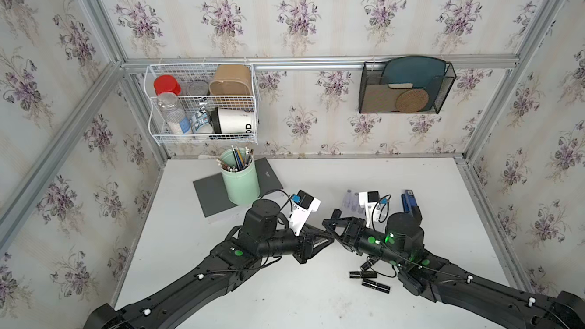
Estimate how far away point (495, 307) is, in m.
0.495
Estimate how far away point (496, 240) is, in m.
1.025
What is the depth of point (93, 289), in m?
0.861
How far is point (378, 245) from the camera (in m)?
0.677
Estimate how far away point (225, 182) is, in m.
0.989
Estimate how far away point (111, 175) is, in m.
0.945
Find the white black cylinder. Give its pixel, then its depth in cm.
(223, 121), 95.6 cm
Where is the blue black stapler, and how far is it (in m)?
(408, 199), 1.069 m
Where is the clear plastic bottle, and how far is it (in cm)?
(172, 116), 92.8 cm
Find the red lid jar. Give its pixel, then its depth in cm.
(163, 83), 92.6 cm
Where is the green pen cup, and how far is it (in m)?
(239, 170), 0.918 m
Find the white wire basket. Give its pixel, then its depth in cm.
(202, 104), 95.5 cm
